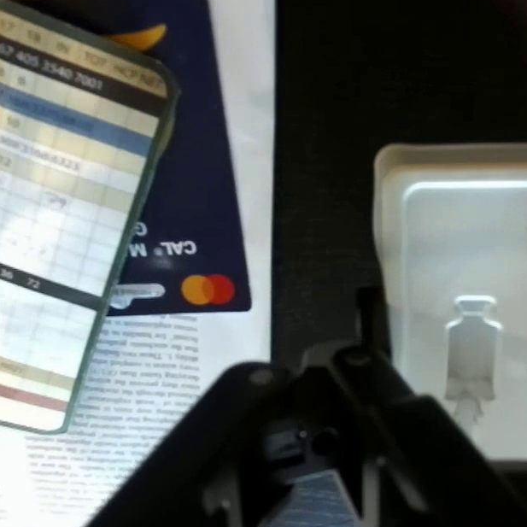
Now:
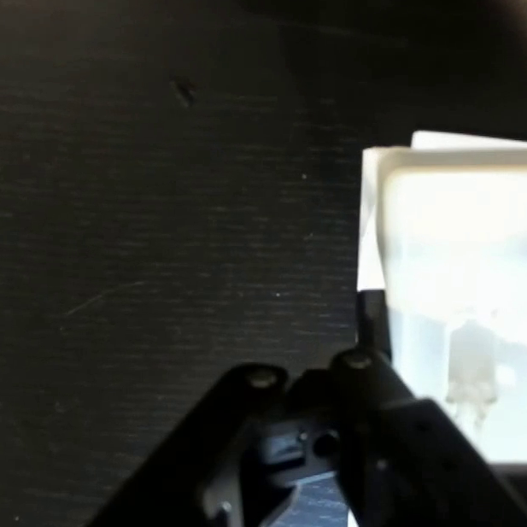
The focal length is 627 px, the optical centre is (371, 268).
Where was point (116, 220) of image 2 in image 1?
out of view
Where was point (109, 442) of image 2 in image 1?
out of view
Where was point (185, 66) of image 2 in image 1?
out of view
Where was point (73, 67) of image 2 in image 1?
out of view
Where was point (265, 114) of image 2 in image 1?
out of view
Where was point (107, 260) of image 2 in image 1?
out of view
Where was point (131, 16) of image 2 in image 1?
out of view
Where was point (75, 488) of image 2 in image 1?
out of view
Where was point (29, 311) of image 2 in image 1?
out of view
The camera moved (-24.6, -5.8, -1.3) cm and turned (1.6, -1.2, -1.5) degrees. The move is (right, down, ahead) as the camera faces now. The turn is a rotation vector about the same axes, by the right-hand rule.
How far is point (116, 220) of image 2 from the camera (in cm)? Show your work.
Same point in image 1: out of view, so can't triangulate
Depth ≈ 20.9 cm
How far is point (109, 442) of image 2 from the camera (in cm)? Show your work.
Same point in image 1: out of view, so can't triangulate
Depth ≈ 24.5 cm
